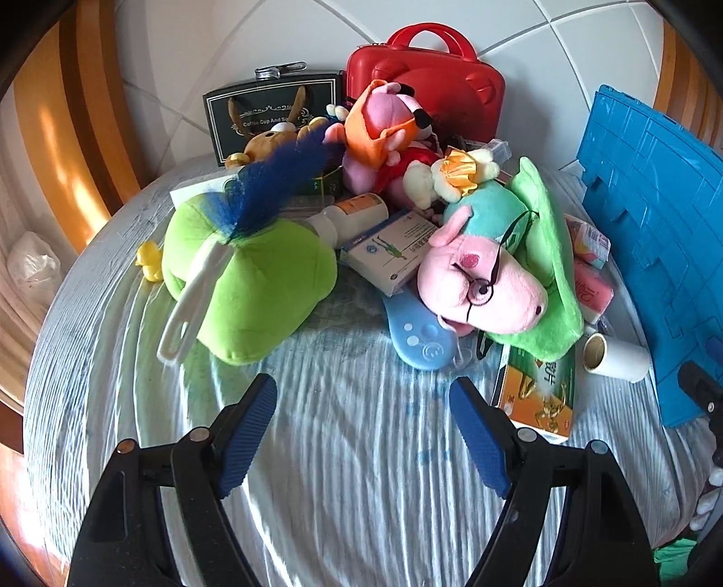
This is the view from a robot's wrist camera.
Of the spot at (285, 358) and the spot at (300, 204), the camera is closer to the spot at (285, 358).
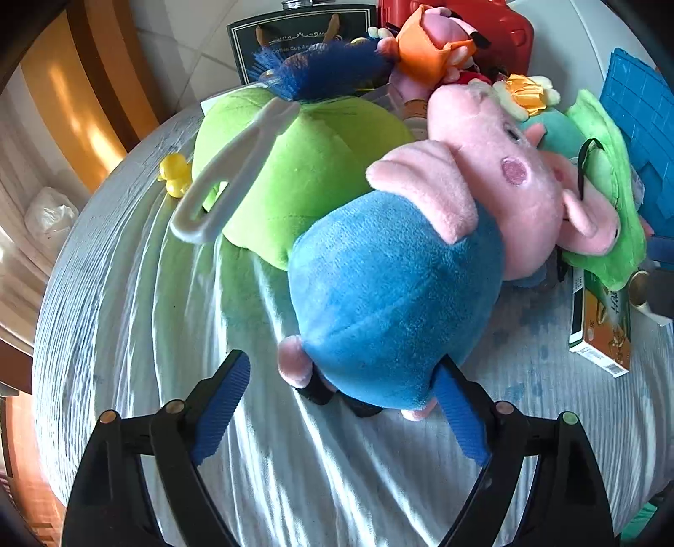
Of the spot at (238, 492) and the spot at (521, 436), the camera is closer to the spot at (521, 436).
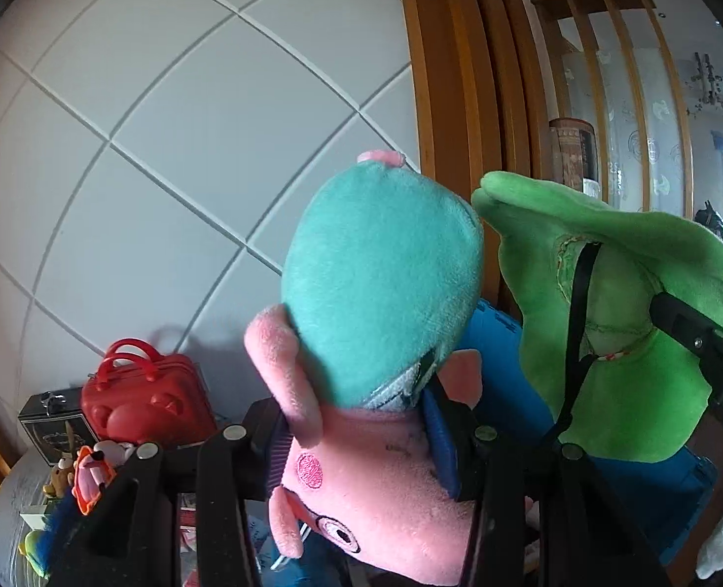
Of the spot at (342, 247) and the spot at (256, 251), the camera is closer to the spot at (342, 247).
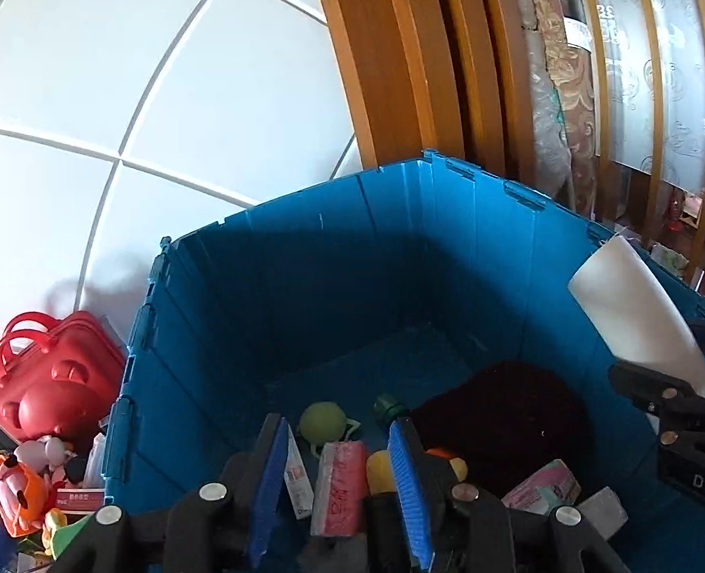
Of the spot at (456, 220) and the spot at (514, 138), the camera is closer to the spot at (456, 220).
